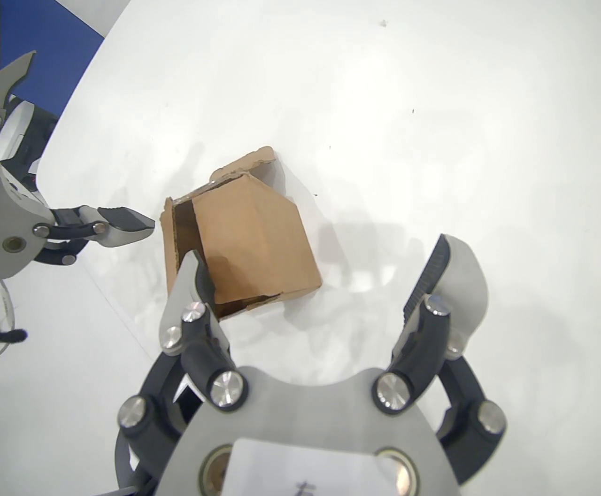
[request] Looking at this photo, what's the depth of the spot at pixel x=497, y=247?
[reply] Roughly 16.2 cm
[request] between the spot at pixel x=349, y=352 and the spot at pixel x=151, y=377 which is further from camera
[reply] The spot at pixel x=349, y=352
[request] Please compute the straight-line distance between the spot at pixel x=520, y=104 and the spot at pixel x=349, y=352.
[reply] Roughly 24.1 cm
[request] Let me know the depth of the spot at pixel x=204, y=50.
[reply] Roughly 28.7 cm
